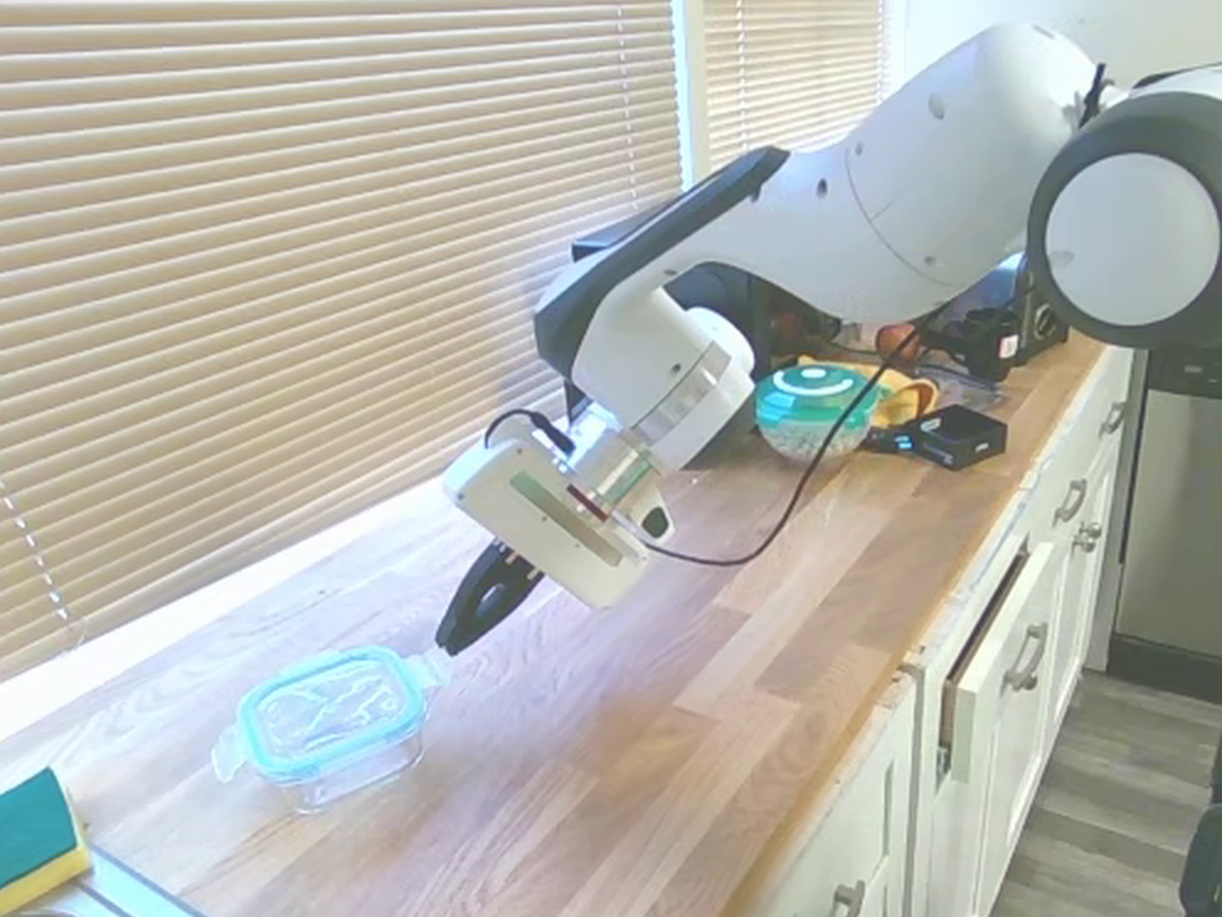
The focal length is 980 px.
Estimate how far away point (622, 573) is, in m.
0.862
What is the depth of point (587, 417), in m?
0.797
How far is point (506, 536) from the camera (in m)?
0.782
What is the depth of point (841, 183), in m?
0.537
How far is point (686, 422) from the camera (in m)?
0.703
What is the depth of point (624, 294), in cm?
65.7
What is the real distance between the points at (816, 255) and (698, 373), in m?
0.169
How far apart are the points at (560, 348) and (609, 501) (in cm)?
15.1
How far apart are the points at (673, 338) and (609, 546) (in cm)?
22.3
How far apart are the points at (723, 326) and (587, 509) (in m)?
0.185
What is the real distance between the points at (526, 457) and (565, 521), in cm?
7.4
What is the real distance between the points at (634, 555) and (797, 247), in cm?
37.6
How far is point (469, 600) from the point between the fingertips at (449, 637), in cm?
4.0
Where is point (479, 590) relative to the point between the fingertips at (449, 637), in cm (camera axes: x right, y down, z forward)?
2.9, -4.1, -1.7
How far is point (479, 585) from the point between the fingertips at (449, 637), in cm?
5.4
